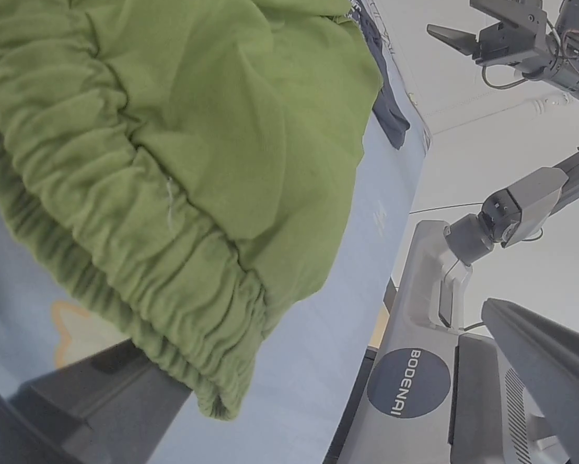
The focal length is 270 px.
Input: From where this photo was taken, how far away is point 513,138?
A) 14.9 in
B) 23.9 in
Output: B)
Input: Can you estimate how far point 449,355 is from point 443,254?
A) 6.1 in
B) 9.4 in
Output: B)
Input: what's the real distance point 404,328 to point 283,352
A) 0.8 in
B) 3.3 in
C) 1.6 in
D) 6.8 in
Output: D)
Input: Give me the range from the camera to point 443,254.
A) 7.7 in
B) 16.5 in
C) 3.6 in
Output: B)
